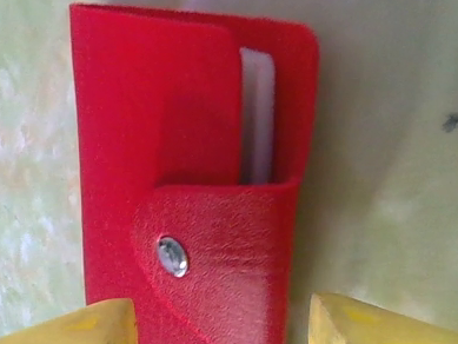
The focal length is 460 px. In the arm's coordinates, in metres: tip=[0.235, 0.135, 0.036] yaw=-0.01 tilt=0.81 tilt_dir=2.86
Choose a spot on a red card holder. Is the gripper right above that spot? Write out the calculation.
Red card holder: pixel (157, 72)
Where the gripper would land: (236, 309)
Gap right in the image ≈ -0.023 m
Gap up in the image ≈ 0.048 m
Image right, in the arm's axes = (cos(yaw), sin(yaw)) = (cos(-0.01), sin(-0.01)) = (1.000, -0.010)
Image up, in the arm's axes = (-sin(yaw), cos(yaw)) = (0.010, 1.000)
Move = gap right × image right + gap up × image up = -0.023 × (1.000, -0.010) + 0.048 × (0.010, 1.000) = (-0.023, 0.048) m
Goal = tip + move = (0.235, 0.135) + (-0.023, 0.048) = (0.212, 0.183) m
Length of the move = √((-0.023)² + 0.048²) = 0.053 m
Lined up (within 0.02 m)? 0.053 ≥ 0.02, so no
